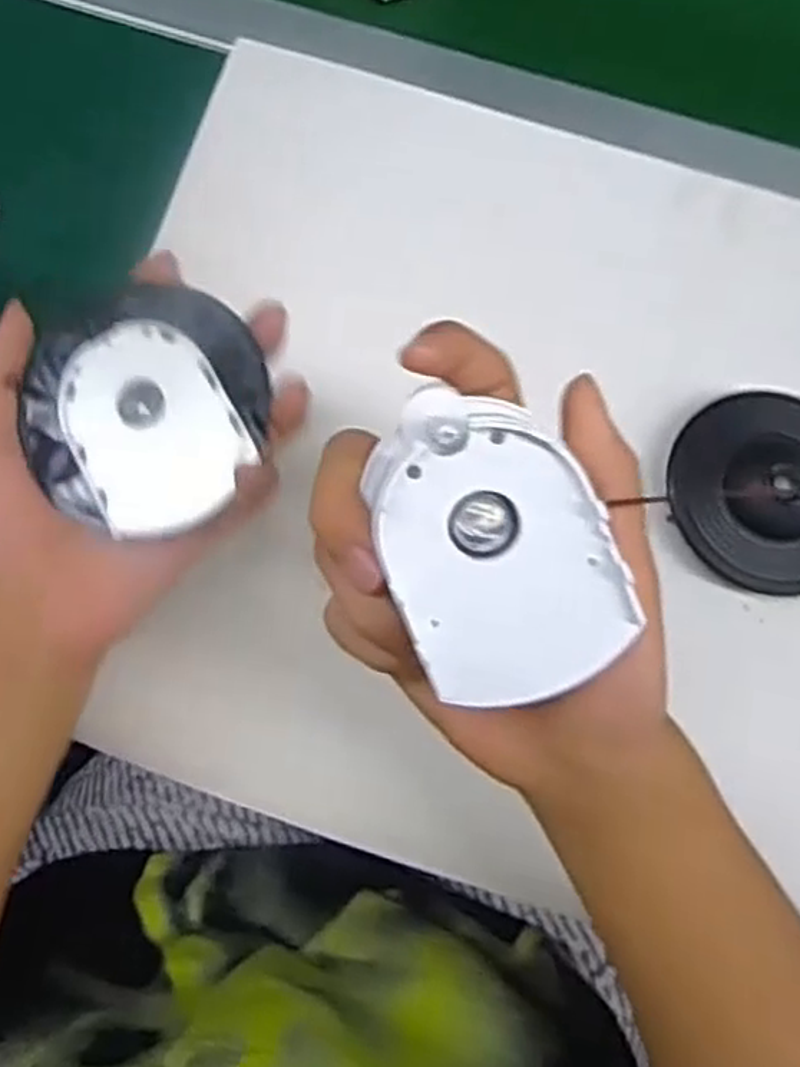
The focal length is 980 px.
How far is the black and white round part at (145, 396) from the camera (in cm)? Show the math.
Edge pixels: (140, 283), (140, 541)
Physical size ≈ 9.8 cm
Size in pixels = 541 − 283 = 258 px
Distance = focal length × physical size / size in pixels = 980 × 9.8 / 258 = 37.2 cm
